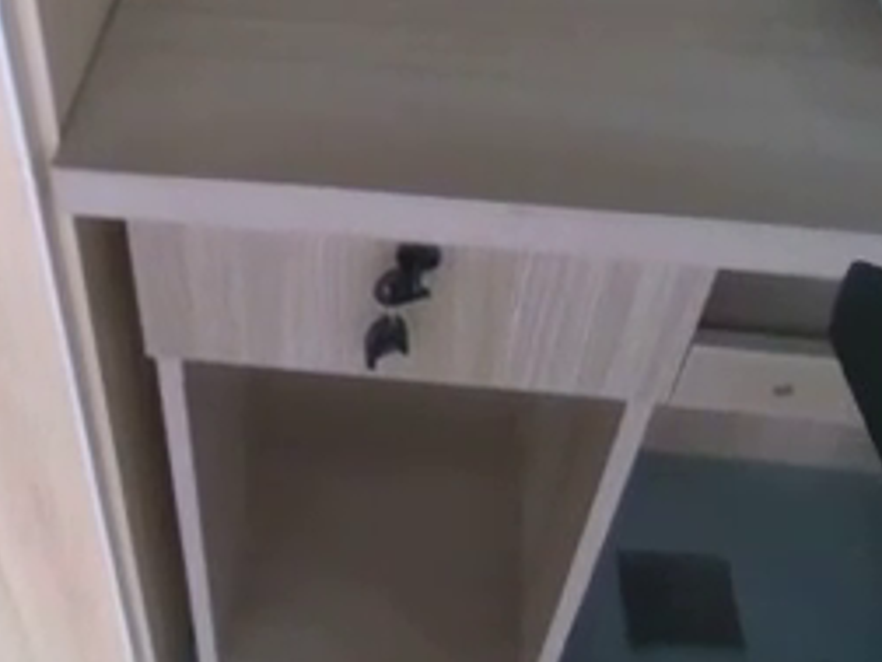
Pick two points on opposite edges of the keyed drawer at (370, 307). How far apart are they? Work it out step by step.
Real size ≈ 28.0 cm
Endpoints: (136, 287), (677, 334)
Size in pixels = √((677 − 136)² + (334 − 287)²) = 543 px
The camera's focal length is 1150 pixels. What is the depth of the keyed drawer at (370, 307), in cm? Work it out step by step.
Distance = focal length × real size ÷ size in pixels = 1150 × 28.0 ÷ 543 = 59.3 cm
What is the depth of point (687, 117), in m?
0.561
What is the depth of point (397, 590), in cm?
101.1
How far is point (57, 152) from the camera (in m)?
0.539
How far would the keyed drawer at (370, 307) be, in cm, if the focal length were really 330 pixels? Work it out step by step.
Distance = focal length × real size ÷ size in pixels = 330 × 28.0 ÷ 543 = 17.0 cm
